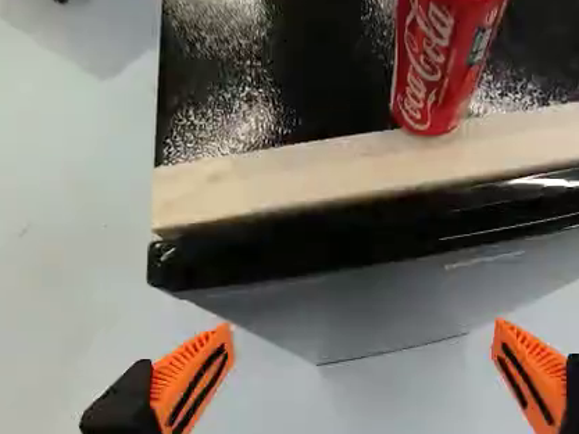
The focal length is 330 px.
<question>What's the as-the-crow-flies distance from the wooden strip near (x=279, y=180) to the can near (x=454, y=36), in centimeters? Roughly is fine. Format: JSON</question>
<answer>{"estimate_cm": 13}</answer>
<question>Which is nearer to us in this shot, the can near (x=454, y=36) or the wooden strip near (x=279, y=180)? Format: JSON</question>
<answer>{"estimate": "can"}</answer>
<question>Which of the spot at pixel (x=295, y=406) and the spot at pixel (x=229, y=272) is at the greater distance from the camera? Format: JSON</question>
<answer>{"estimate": "spot at pixel (x=295, y=406)"}</answer>
<question>Estimate the depth separation of the spot at pixel (x=371, y=187) relative to the spot at pixel (x=138, y=409). (Unit: centimeters) Roughly is fine. Format: JSON</question>
<answer>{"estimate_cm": 10}</answer>
<question>What's nearer the camera in this picture, the spot at pixel (x=442, y=215) or the spot at pixel (x=143, y=176)? Format: JSON</question>
<answer>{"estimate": "spot at pixel (x=442, y=215)"}</answer>
<question>How far into the scene is the spot at pixel (x=107, y=237), counting from the camera, in centimeters? Roughly is fine. Format: JSON</question>
<answer>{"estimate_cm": 122}</answer>
